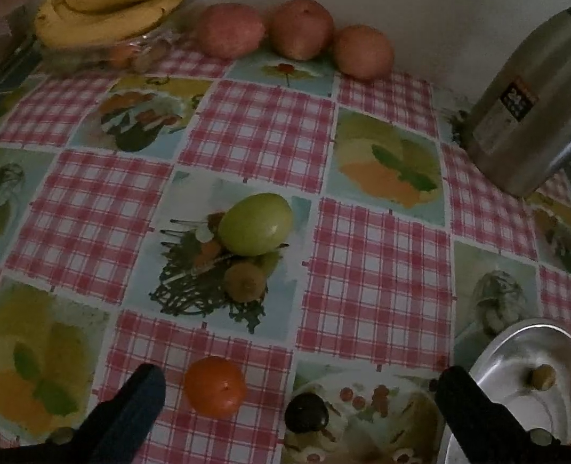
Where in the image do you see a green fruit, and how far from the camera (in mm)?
(256, 224), 209 mm

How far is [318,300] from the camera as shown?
0.225 meters

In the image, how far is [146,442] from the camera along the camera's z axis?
162 millimetres

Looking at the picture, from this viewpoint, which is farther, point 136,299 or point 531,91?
point 531,91

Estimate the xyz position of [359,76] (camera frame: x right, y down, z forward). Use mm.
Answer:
(83, -184, 345)

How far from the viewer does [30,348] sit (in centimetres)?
17.4

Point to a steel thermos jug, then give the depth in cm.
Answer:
(554,92), 21.2 cm

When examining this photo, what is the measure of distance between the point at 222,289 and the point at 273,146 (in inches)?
5.28

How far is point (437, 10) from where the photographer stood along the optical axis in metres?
0.307

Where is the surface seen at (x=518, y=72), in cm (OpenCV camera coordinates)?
(22.7, -16.9, 23.7)

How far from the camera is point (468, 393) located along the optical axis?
7.9 centimetres

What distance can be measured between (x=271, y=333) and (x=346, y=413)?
74 millimetres

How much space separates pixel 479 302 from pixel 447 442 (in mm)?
130

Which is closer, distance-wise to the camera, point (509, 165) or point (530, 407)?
point (530, 407)

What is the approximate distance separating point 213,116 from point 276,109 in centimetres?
6.1

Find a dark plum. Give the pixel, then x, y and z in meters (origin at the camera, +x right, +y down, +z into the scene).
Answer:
(306, 413), at (0.012, 0.106, 0.171)

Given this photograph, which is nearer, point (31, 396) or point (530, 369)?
point (31, 396)

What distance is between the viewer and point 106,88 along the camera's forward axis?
0.299 metres

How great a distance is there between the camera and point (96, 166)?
0.251 meters

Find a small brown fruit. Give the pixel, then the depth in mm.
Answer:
(243, 280), 201 mm

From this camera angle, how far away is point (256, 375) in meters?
0.195
